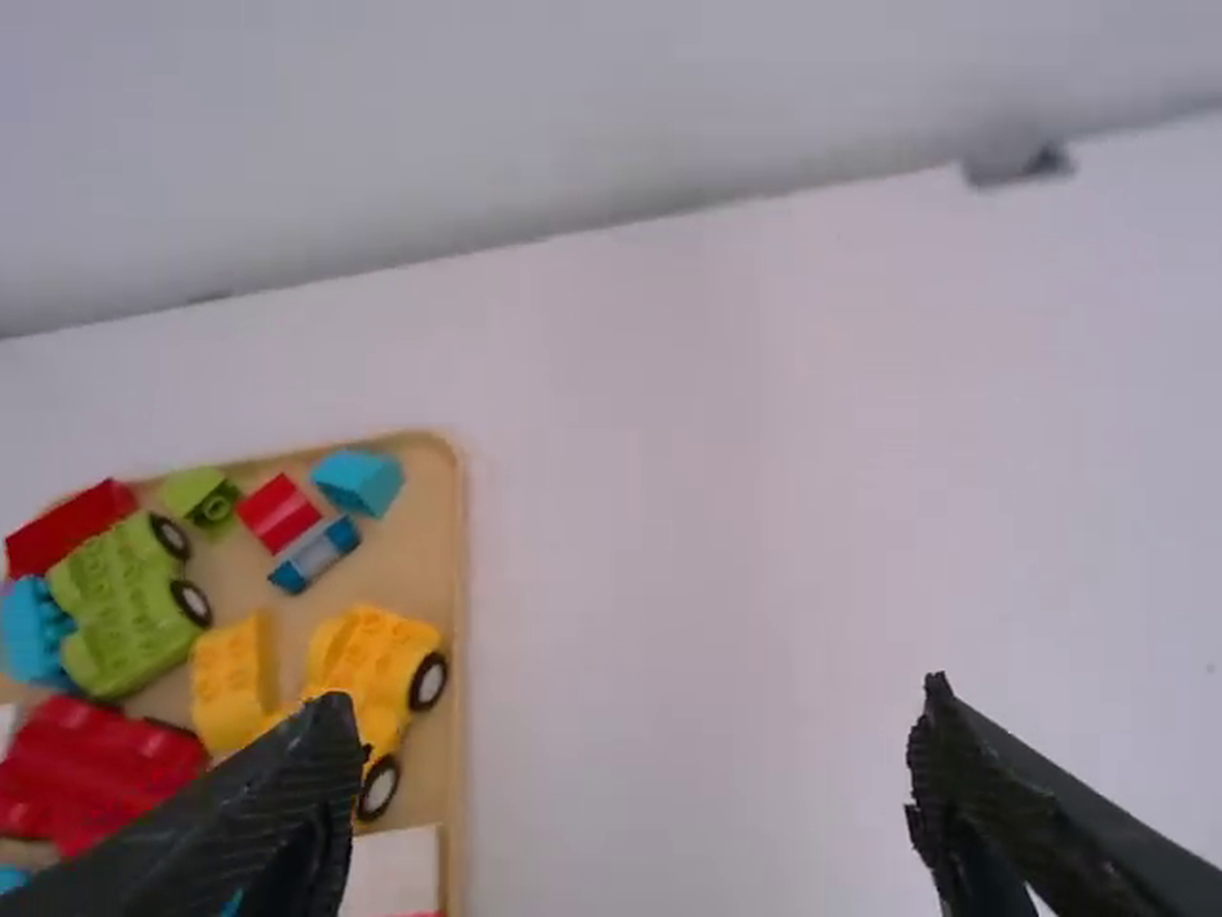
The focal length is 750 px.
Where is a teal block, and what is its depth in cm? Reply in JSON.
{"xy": [363, 482], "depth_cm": 39.1}
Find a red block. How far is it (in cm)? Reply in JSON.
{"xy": [277, 511], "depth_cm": 38.9}
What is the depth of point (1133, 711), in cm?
30.5
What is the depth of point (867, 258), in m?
0.46
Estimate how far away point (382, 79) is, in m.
0.43
